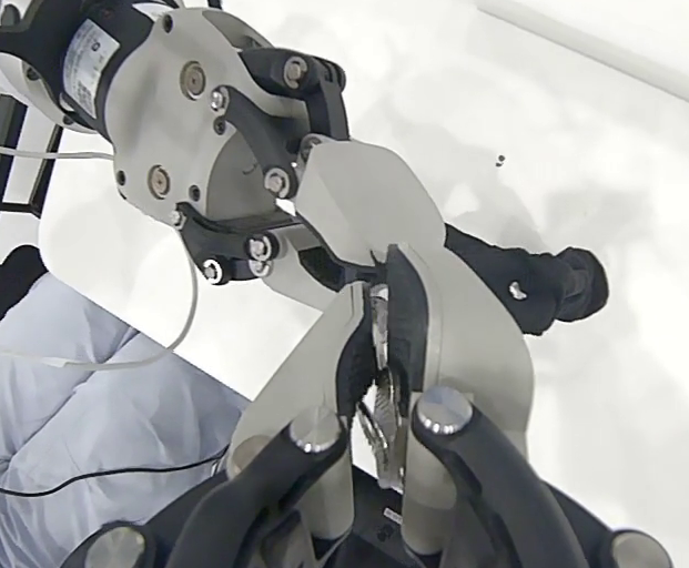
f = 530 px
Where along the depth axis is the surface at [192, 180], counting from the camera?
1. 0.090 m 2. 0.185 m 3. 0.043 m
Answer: 2
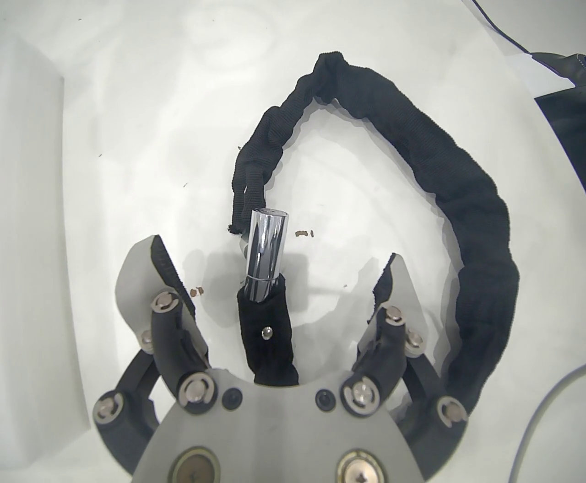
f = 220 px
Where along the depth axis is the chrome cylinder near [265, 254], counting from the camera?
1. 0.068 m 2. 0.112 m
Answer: 2
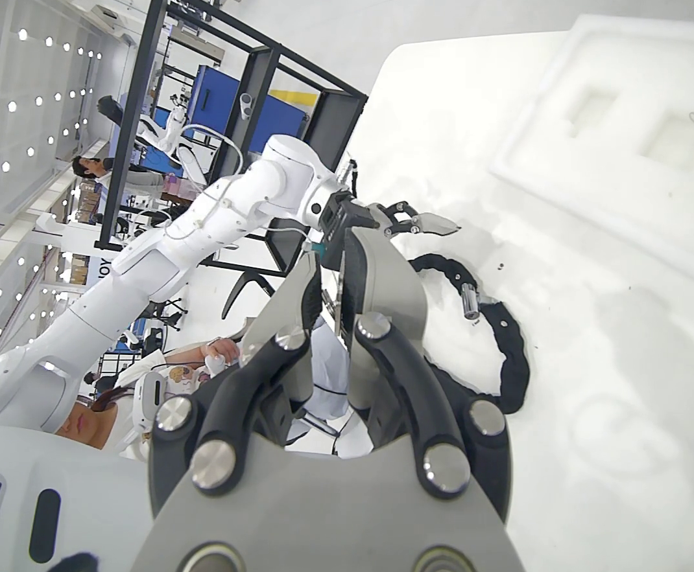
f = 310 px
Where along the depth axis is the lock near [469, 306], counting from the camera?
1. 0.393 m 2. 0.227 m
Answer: 1
